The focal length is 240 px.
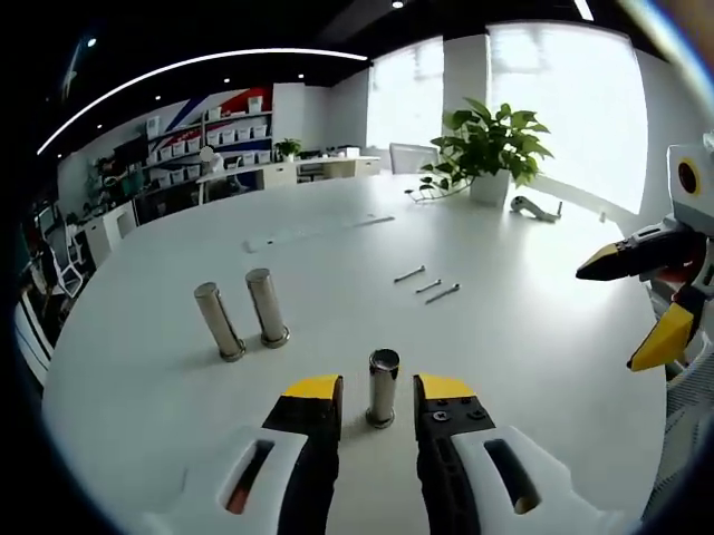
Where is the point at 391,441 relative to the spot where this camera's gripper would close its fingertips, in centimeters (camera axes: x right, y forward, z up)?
(0.8, 0.1, -4.4)

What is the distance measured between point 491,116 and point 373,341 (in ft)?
2.515

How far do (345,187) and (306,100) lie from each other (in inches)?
199.55

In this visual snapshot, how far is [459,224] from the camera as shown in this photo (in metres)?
0.478

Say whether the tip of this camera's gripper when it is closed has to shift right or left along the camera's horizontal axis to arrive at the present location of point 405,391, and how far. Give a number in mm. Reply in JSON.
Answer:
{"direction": "right", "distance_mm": 20}

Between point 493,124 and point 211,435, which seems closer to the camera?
point 211,435

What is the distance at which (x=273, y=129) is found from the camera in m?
4.016

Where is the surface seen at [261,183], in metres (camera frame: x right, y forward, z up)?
(-1.355, 2.513, 1.101)

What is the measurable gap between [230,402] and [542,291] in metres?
0.364

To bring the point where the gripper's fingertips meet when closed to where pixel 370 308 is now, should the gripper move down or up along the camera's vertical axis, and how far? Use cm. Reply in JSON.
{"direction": "up", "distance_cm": 2.4}

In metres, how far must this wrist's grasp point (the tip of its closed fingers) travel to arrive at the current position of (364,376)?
0.050

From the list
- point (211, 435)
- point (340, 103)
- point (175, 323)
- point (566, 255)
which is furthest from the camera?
point (340, 103)

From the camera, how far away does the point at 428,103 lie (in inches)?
101.32

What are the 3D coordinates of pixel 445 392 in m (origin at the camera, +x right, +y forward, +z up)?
(0.031, 0.087, -0.050)

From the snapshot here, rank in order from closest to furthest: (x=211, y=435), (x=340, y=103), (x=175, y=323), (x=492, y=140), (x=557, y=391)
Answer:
(x=211, y=435) → (x=557, y=391) → (x=175, y=323) → (x=492, y=140) → (x=340, y=103)

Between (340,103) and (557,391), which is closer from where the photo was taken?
(557,391)

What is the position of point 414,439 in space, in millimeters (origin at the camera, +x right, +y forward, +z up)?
(26, 117, -102)

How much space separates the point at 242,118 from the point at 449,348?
542.1 centimetres

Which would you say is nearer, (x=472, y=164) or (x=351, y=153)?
(x=472, y=164)

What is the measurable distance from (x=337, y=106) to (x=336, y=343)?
5.580m

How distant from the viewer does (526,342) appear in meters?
0.184

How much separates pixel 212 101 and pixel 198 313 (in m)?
5.689

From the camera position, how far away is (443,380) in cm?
9.6

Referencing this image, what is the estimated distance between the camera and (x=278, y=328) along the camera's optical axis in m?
0.178

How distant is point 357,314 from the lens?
22.2 centimetres

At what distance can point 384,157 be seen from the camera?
12.022ft

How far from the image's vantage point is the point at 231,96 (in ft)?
10.796
